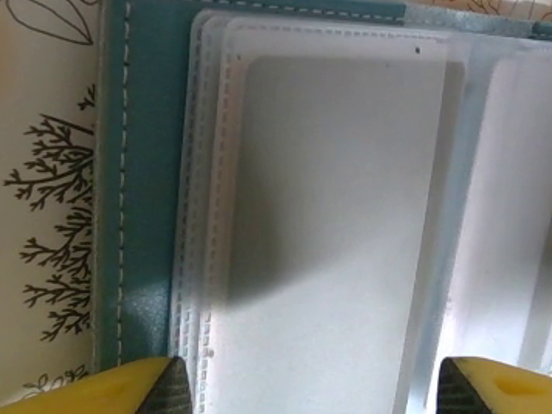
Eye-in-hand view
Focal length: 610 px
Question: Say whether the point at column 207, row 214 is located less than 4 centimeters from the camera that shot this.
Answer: no

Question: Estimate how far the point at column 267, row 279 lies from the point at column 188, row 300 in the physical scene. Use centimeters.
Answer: 1.4 centimeters

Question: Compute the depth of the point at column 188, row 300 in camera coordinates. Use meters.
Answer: 0.094 meters

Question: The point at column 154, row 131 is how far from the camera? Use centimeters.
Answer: 8.5 centimeters

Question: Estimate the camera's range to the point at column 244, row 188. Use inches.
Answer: 3.6 inches

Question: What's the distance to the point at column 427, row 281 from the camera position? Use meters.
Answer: 0.129 meters

